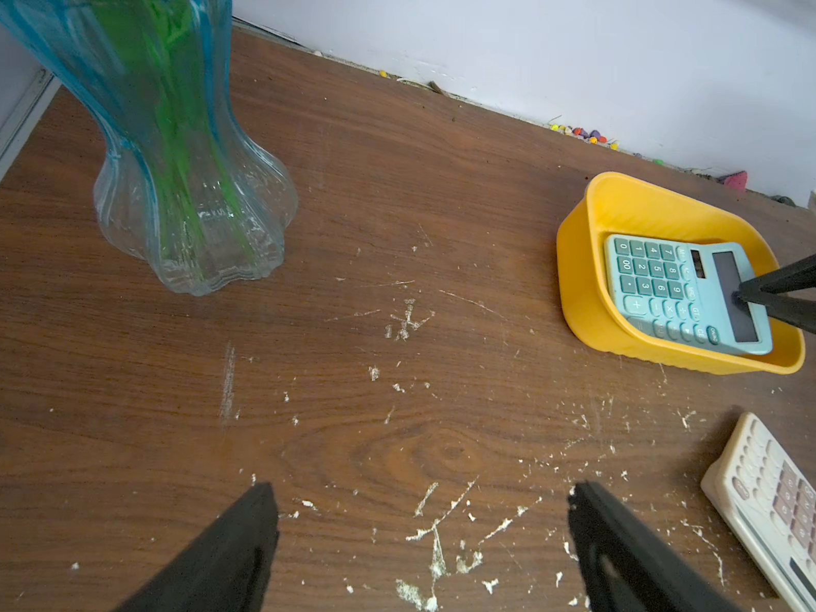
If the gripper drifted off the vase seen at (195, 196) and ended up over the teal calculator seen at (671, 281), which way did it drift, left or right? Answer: Right
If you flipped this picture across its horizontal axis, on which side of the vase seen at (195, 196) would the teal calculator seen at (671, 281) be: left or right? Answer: Right
